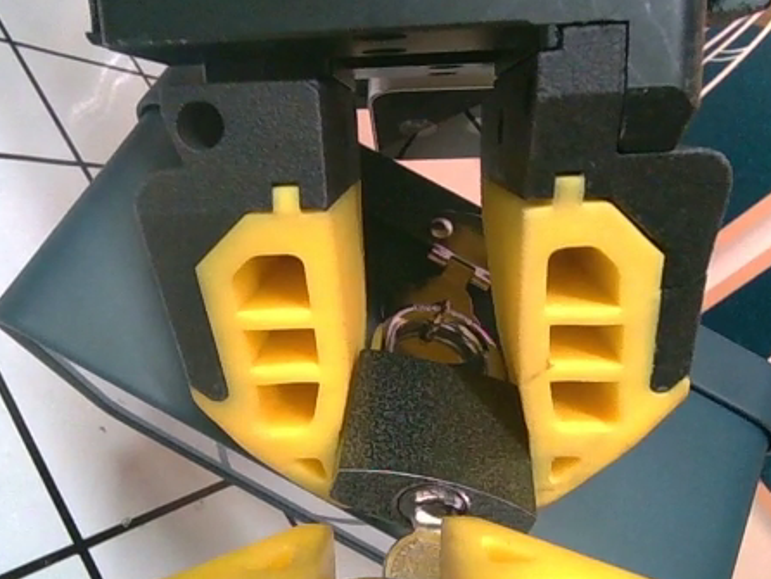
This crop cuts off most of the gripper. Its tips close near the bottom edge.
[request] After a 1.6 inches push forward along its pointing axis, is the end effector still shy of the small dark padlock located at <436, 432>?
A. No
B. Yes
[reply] A.
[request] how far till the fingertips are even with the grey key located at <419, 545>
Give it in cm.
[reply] 0.6 centimetres.
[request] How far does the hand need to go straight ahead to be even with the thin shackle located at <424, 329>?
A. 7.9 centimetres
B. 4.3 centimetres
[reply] B.
